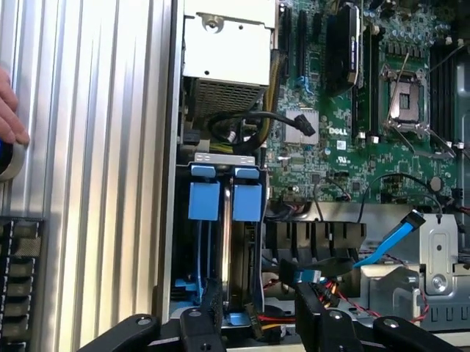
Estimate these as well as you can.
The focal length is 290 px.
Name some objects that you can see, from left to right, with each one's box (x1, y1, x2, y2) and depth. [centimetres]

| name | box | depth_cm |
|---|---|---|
| black power connector cable | [207, 111, 316, 155] | 28.3 |
| green motherboard | [266, 0, 458, 203] | 38.5 |
| black ram slot | [280, 7, 292, 78] | 36.4 |
| black ram slot | [297, 10, 308, 77] | 37.1 |
| black ram slot | [370, 35, 382, 136] | 38.6 |
| black ram slot | [430, 45, 456, 142] | 41.4 |

